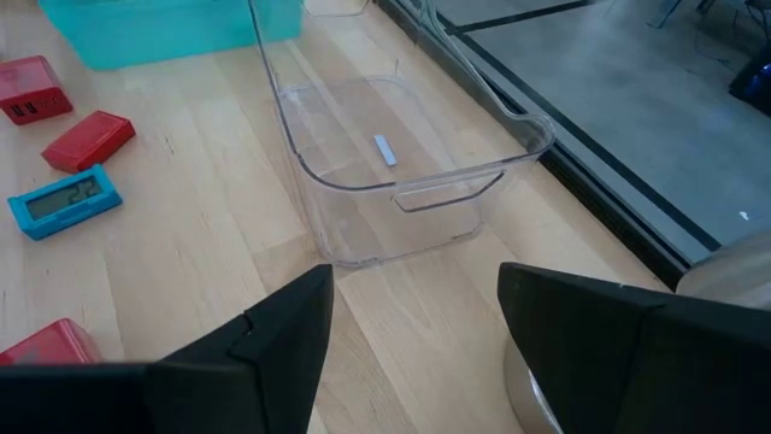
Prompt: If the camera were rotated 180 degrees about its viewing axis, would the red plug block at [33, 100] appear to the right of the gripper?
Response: yes

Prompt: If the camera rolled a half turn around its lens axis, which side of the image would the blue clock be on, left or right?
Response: right

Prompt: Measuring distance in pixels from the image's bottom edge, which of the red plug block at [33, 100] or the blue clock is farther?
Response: the red plug block

